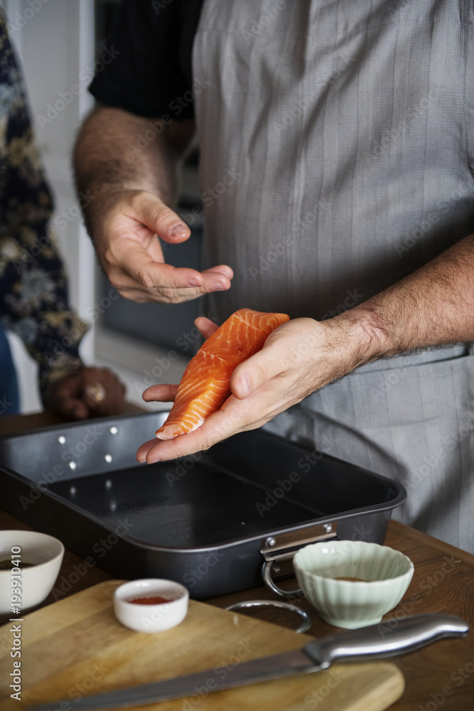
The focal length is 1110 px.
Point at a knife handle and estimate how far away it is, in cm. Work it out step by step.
Position in the image: (385, 638)
Endpoints: (307, 654), (466, 623)
Apparent span = √((466 − 307)² + (654 − 623)²) = 162 px
Physical span ≈ 11.0 cm
Distance = focal length × physical span / apparent span = 1110 × 11.0 / 162 = 75.4 cm
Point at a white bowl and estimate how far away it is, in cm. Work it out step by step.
Position in the image: (352, 593)
Endpoints: (295, 574), (408, 584)
Apparent span = √((408 − 295)² + (584 − 574)²) = 113 px
Physical span ≈ 8.4 cm
Distance = focal length × physical span / apparent span = 1110 × 8.4 / 113 = 82.5 cm
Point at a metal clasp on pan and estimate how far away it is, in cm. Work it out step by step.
Position in the image: (288, 549)
Endpoints: (262, 577), (336, 522)
Apparent span = √((336 − 262)² + (577 − 522)²) = 92 px
Physical span ≈ 7.2 cm
Distance = focal length × physical span / apparent span = 1110 × 7.2 / 92 = 86.9 cm
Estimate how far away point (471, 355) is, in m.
1.13
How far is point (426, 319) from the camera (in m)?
0.99
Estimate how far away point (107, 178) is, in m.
1.28
